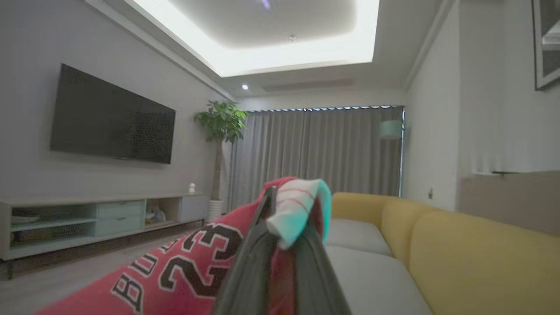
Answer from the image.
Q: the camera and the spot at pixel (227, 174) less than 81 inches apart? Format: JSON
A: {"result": false}
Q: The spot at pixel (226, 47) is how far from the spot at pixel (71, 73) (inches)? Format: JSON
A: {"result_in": 67.0}
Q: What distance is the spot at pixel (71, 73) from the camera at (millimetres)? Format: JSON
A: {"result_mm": 1725}
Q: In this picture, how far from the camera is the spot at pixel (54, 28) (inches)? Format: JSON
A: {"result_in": 64.2}
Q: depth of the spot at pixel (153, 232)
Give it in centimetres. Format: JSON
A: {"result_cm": 259.0}
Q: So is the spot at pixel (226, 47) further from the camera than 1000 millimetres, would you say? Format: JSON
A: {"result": true}
